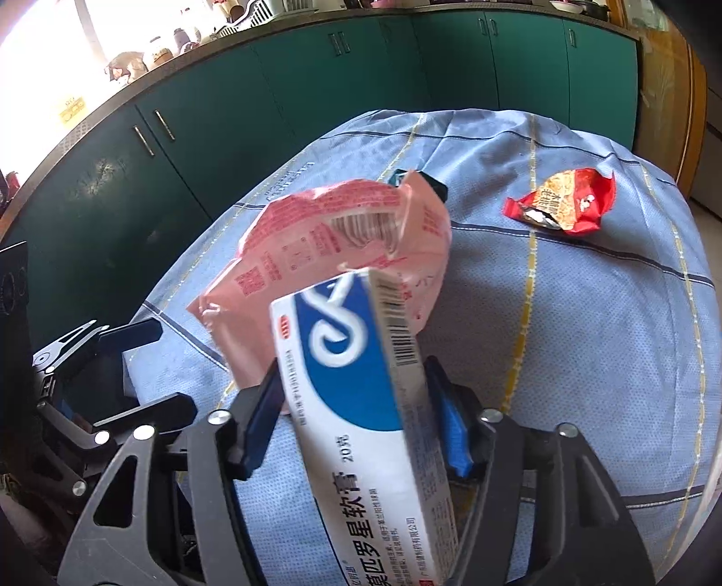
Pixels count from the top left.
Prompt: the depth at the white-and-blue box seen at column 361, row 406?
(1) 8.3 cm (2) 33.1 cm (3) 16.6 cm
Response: (1) 8.3 cm

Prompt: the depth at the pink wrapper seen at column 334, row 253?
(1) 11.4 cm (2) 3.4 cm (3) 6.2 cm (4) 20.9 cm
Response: (1) 11.4 cm

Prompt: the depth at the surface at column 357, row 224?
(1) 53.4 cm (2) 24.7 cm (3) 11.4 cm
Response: (3) 11.4 cm

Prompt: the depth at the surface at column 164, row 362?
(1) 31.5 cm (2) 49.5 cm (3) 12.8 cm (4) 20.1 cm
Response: (4) 20.1 cm

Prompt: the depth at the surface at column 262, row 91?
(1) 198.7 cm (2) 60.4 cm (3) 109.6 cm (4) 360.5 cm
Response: (2) 60.4 cm

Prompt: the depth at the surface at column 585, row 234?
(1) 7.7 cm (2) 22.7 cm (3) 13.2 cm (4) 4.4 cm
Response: (3) 13.2 cm

